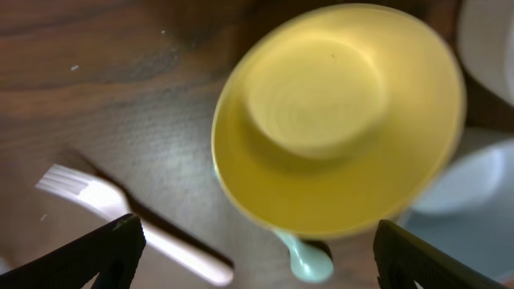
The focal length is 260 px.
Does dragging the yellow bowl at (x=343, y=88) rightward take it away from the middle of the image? yes
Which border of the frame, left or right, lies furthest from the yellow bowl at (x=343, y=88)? left
